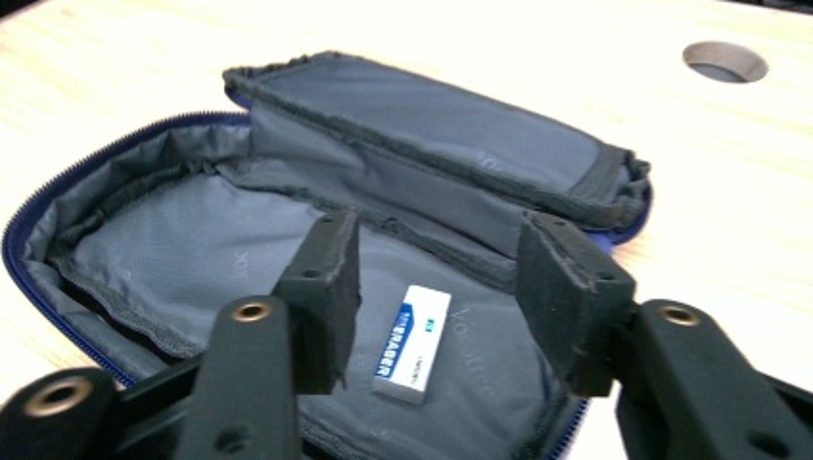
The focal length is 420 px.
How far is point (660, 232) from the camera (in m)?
0.20
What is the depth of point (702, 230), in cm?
19.6
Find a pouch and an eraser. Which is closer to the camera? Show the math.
Pouch: pixel (160, 234), depth ≈ 19.4 cm
Eraser: pixel (413, 340), depth ≈ 15.8 cm
Compare the depths: 15.8 < 19.4
Answer: eraser
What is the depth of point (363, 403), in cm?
15.3
